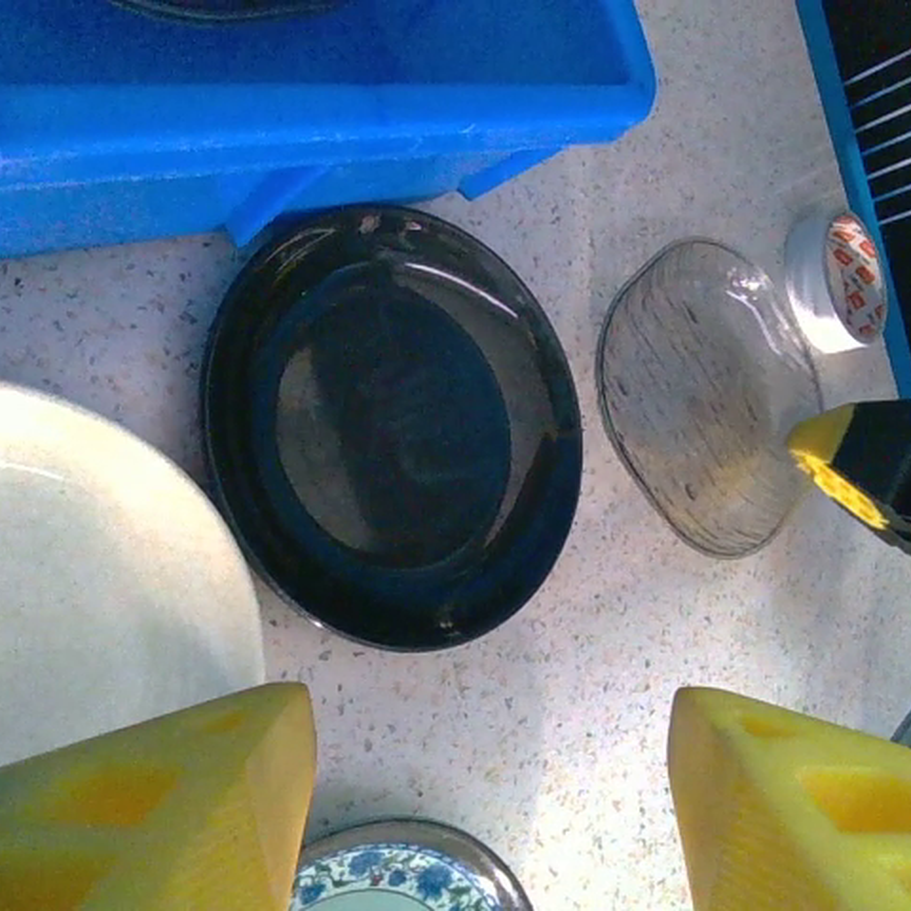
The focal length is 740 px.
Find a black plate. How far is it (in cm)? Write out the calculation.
Position in the image: (390, 427)
Opposite edges: (391, 205), (391, 648)
Size in the image = 648 - 205 = 443 px
True size: about 14.6 cm
Distance = focal length * true size / size in the image = 740 * 14.6 / 443 = 24.4 cm
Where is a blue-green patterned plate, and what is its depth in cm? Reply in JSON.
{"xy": [405, 877], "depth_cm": 23.8}
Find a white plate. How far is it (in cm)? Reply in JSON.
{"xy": [42, 568], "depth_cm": 18.9}
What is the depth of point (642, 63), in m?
0.216
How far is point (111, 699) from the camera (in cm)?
19.6
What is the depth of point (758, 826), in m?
0.065
